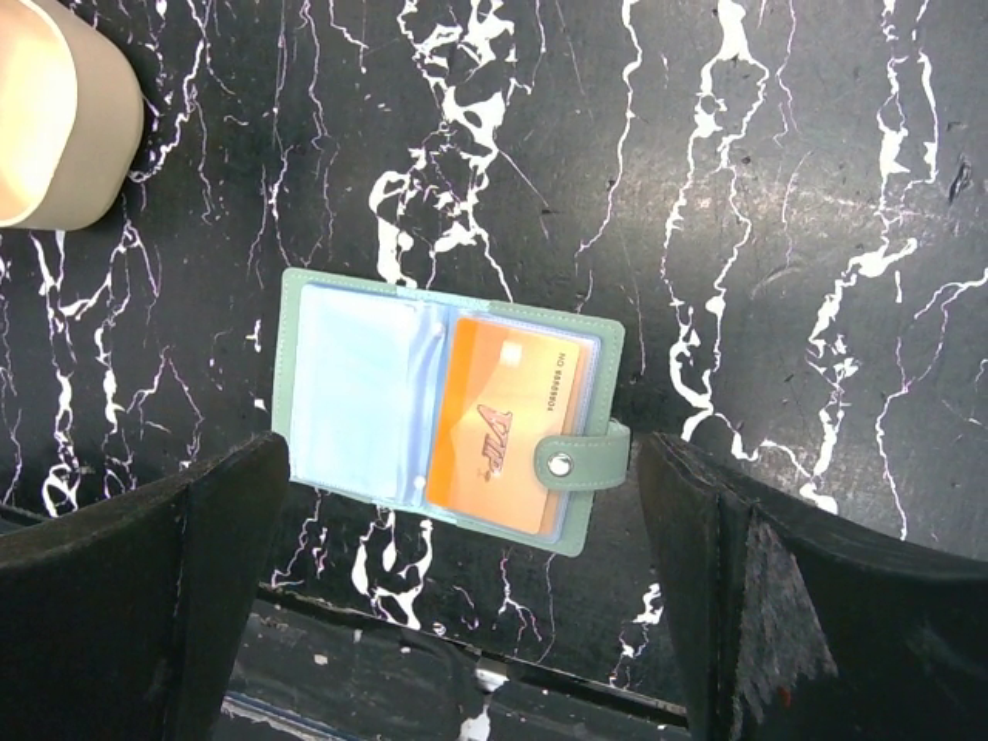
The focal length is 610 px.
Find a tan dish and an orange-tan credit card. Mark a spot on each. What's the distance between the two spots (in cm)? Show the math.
Tan dish: at (50, 122), depth ≈ 31.0 cm
Orange-tan credit card: at (510, 378), depth ≈ 25.7 cm
Offset across the image ≈ 27.0 cm
Depth offset = 31.0 - 25.7 = 5.3 cm
Distance = sqrt(offset across the image^2 + depth offset^2) = sqrt(27.0^2 + 5.3^2) = 27.5 cm
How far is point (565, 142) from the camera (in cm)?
24.6
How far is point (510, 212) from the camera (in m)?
0.256
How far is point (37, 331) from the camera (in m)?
0.340
